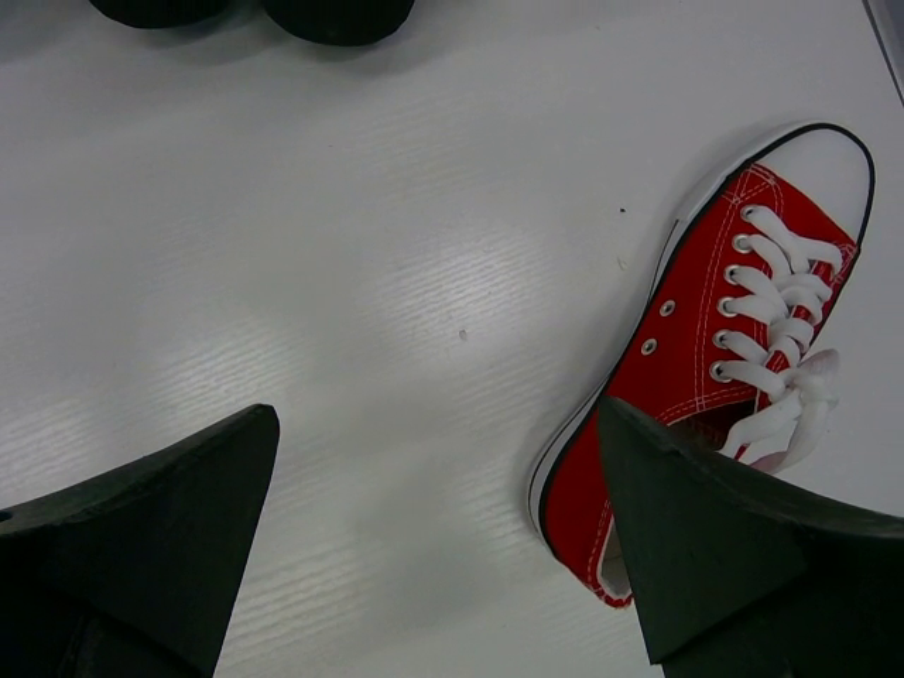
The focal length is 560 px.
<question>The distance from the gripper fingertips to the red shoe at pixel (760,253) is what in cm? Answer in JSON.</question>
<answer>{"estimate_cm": 17.8}</answer>
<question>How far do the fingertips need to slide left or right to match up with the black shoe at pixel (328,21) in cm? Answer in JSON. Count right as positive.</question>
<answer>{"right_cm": -4.7}</answer>
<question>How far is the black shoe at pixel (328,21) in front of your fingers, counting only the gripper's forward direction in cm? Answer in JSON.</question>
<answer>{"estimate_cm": 17.2}</answer>
